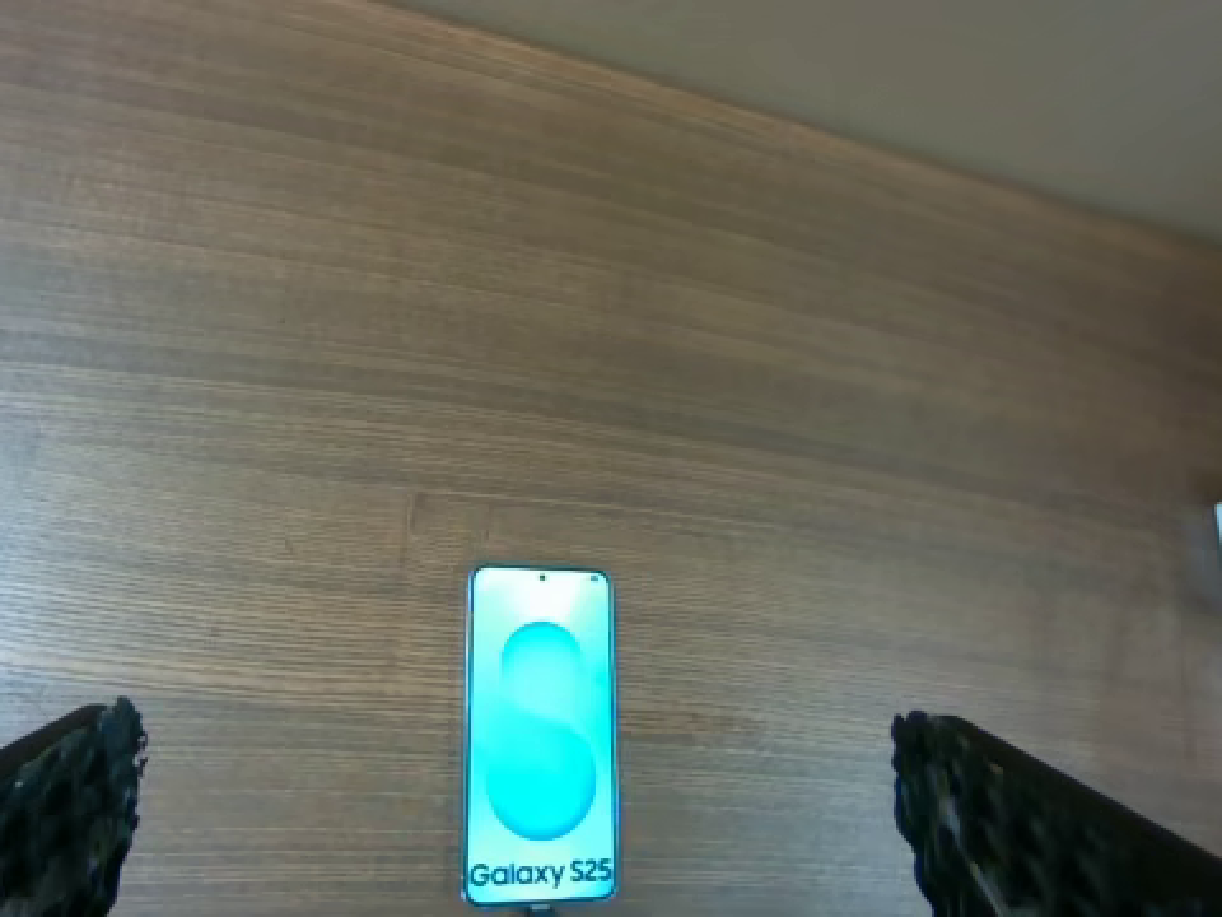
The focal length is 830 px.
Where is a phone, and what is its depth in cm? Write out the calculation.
Pixel: (538, 734)
Endpoints: (464, 736), (614, 736)
Span in the image = 614 - 464 = 150 px
Physical span ≈ 6.9 cm
Distance from the camera = focal length · physical span / span in the image = 830 · 6.9 / 150 = 38.2 cm
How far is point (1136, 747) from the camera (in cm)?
47.1
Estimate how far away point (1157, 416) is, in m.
0.55
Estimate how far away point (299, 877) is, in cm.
33.5
